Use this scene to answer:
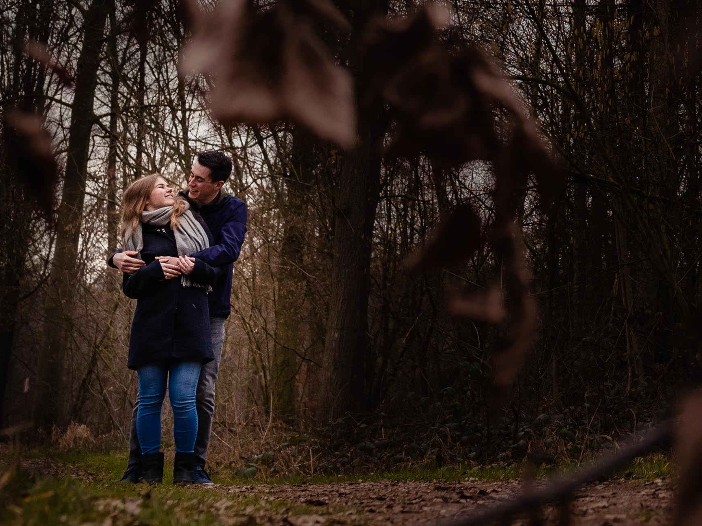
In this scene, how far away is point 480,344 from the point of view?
25.2ft

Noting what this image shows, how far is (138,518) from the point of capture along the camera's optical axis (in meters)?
2.12

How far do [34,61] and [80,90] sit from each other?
11.3 inches

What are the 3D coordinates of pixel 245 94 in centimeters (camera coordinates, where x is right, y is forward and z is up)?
(-13, 82, 20)

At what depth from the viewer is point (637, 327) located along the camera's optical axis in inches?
280

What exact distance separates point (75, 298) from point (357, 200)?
669 cm

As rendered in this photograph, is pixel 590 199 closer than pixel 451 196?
No

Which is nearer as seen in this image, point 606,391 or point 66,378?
point 606,391

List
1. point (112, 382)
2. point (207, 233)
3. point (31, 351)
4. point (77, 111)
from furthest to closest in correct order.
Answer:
point (31, 351), point (112, 382), point (207, 233), point (77, 111)

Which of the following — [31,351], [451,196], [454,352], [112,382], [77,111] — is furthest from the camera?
[31,351]

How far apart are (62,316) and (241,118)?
1245 cm

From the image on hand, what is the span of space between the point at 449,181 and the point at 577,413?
20.6 ft

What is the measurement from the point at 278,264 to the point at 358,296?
5.86 ft

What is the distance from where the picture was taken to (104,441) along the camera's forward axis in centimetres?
1132

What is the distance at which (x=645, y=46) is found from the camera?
20.0ft

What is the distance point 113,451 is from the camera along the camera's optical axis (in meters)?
10.8

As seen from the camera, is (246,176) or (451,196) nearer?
(451,196)

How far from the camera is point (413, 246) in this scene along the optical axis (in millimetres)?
8276

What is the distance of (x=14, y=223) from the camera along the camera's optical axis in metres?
12.7

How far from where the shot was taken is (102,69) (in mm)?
1836

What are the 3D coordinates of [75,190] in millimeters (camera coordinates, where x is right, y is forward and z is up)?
(-4064, 10081, 1073)

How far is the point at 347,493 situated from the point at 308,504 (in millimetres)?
677

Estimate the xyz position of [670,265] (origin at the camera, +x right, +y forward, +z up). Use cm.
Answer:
(284, 609, -3)
